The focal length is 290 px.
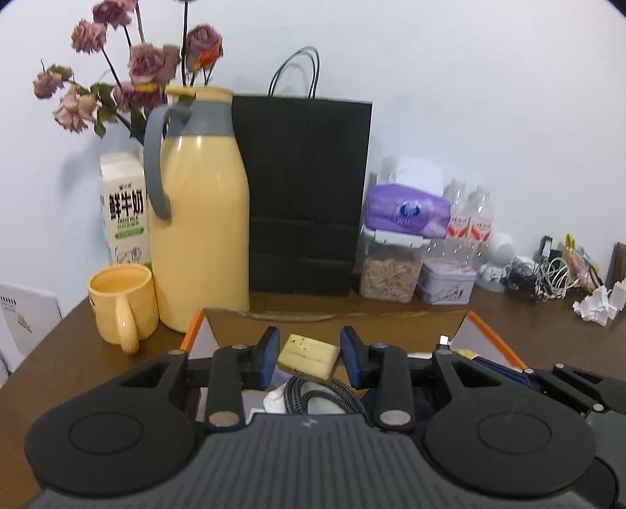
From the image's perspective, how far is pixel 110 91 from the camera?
346 millimetres

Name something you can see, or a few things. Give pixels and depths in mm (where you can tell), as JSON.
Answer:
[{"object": "counter", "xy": [58, 352]}, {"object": "tall yellow jug", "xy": [200, 208], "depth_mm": 309}, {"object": "yellow mug", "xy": [121, 304], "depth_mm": 279}, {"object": "open box", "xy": [493, 342], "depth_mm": 275}]

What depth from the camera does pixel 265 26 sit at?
1.397ft

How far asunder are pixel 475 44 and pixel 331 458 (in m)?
0.740

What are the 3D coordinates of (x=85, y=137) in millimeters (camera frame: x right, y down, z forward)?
(-520, -286, 477)

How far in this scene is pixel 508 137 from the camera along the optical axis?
51.3cm

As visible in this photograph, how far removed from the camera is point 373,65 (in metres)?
0.463

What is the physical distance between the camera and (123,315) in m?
0.271

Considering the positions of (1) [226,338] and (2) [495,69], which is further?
(2) [495,69]

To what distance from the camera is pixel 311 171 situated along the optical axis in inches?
17.24

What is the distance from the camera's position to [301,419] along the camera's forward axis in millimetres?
60

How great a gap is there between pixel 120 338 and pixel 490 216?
2.241ft

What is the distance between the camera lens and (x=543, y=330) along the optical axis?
415 mm

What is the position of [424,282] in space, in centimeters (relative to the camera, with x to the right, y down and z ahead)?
(20.9, 3.9, 51.0)

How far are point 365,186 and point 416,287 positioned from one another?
8.55 inches

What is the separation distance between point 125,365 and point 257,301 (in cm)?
23.9

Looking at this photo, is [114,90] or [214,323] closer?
[214,323]

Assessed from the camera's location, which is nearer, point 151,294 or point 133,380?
point 133,380
